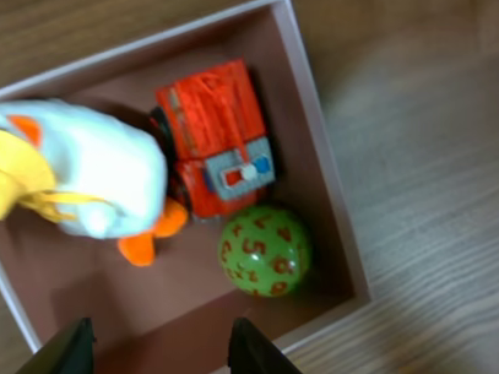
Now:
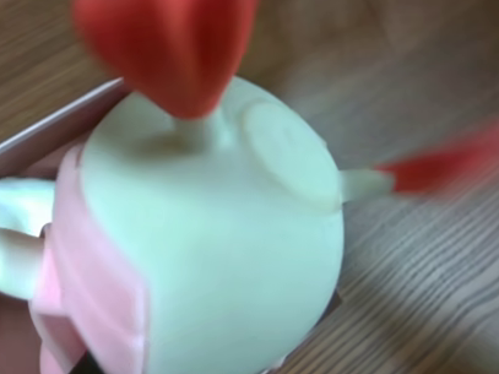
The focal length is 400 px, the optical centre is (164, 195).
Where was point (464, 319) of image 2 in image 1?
[459, 334]
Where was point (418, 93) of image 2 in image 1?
[489, 103]
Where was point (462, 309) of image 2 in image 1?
[461, 325]
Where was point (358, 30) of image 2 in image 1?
[451, 19]
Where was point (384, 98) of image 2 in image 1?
[453, 101]
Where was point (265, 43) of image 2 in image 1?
[351, 12]
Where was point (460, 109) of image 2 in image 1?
out of view
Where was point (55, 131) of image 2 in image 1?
[122, 63]
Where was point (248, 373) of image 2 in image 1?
on the gripper
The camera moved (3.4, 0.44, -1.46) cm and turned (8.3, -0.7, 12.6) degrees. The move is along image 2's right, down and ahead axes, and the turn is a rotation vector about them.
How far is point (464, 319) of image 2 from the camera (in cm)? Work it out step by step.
Match in image 1: (459, 334)
Lens distortion: small
With the camera's turn undone = (459, 334) rotated by (-8.3, 0.7, -12.6) degrees = (513, 329)
Shift in x = 513 - 464 = 49 px
Pixels from centre = 513 - 164 = 349 px
Depth = (focal length × move right - pixels from centre × move ahead) / shift = (400 × 3.4 - 349 × (-1.46)) / 49 = (1360 - (-509.54)) / 49 = 1869.54 / 49 = 38.2 cm
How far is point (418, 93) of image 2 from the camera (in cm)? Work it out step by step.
Match in image 1: (489, 103)
Lens distortion: small
With the camera's turn undone = (489, 103) rotated by (-8.3, 0.7, -12.6) degrees = (465, 95)
Shift in x = 465 - 418 = 47 px
Pixels from centre = 465 - 164 = 301 px
Depth = (focal length × move right - pixels from centre × move ahead) / shift = (400 × 3.4 - 301 × (-1.46)) / 47 = (1360 - (-439.46)) / 47 = 1799.46 / 47 = 38.3 cm
